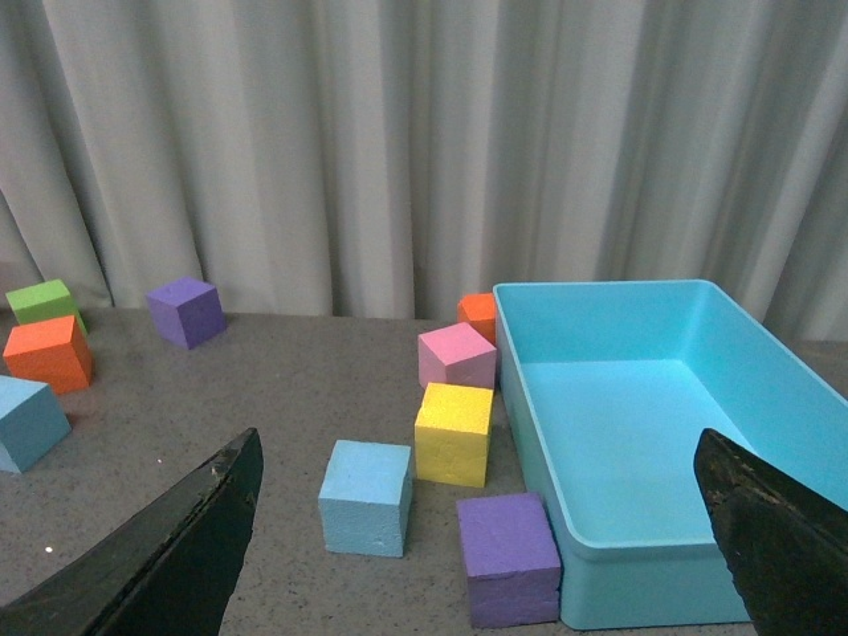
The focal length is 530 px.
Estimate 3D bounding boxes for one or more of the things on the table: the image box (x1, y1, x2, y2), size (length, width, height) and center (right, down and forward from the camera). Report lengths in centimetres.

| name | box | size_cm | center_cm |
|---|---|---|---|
| purple cube | [457, 493, 562, 628] | [6.0, 5.9, 6.5] | [5.4, 16.7, 35.4] |
| light blue cube | [319, 440, 412, 556] | [6.3, 5.9, 5.7] | [-4.1, 14.2, 40.5] |
| yellow cube | [415, 383, 493, 488] | [6.0, 5.3, 6.5] | [2.7, 10.5, 45.9] |

